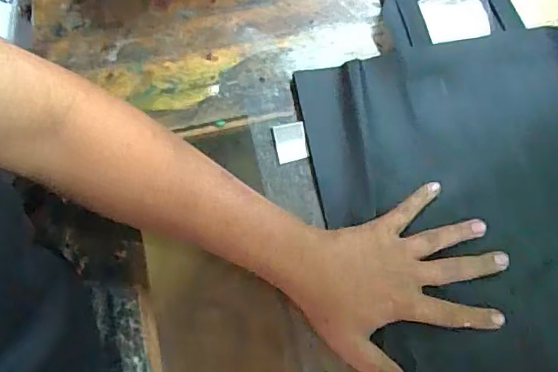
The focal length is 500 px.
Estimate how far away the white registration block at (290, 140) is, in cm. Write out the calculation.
Endpoints: (285, 123), (293, 162)
Physical size ≈ 3.9 cm
Size in the image = √((293 - 285)² + (162 - 123)²) = 40 px
Depth = focal length × physical size / size in the image = 500 × 3.9 / 40 = 48.8 cm
